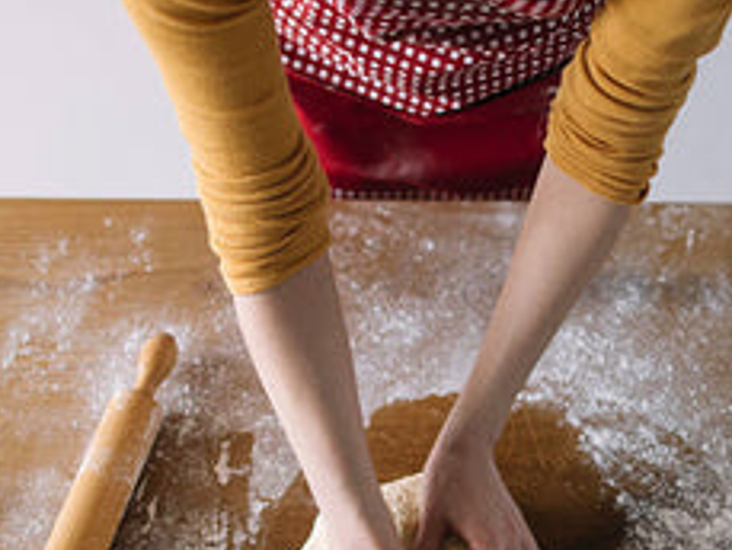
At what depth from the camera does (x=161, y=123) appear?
82.9 inches

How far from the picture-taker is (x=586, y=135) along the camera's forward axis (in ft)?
3.13

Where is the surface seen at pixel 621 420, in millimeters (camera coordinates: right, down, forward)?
(282, 160, 1144)

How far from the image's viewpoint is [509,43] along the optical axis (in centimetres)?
103

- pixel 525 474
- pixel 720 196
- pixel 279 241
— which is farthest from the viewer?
pixel 720 196

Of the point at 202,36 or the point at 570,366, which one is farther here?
the point at 570,366

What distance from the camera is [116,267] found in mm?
1316

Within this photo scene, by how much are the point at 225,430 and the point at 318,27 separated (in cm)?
44

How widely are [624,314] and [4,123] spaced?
141 cm

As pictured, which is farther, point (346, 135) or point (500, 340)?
point (346, 135)

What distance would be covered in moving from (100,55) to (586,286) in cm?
120

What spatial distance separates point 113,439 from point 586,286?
20.5 inches

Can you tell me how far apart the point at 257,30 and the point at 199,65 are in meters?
0.05

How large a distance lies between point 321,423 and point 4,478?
411 millimetres

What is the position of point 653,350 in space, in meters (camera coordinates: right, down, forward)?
(0.33, 0.09, 1.19)

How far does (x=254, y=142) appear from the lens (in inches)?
33.0

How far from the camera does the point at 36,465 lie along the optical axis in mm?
1172

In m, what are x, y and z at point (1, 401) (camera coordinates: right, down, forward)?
(-0.41, 0.14, 1.22)

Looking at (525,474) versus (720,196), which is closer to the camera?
(525,474)

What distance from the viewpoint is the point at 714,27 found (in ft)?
2.84

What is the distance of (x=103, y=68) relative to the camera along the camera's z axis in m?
2.02

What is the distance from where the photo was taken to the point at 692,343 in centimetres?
119

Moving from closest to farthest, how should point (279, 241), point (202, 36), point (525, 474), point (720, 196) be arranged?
point (202, 36), point (279, 241), point (525, 474), point (720, 196)
